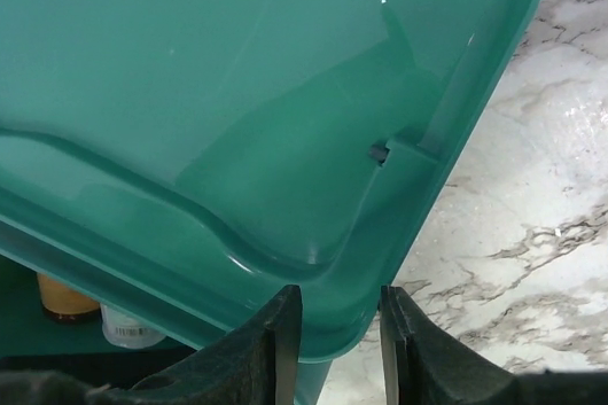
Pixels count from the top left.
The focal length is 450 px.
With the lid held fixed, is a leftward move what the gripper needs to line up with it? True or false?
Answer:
true
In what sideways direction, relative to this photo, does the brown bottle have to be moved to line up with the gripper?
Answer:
right
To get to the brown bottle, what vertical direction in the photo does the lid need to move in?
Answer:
down
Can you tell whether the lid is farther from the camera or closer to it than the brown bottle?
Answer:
closer
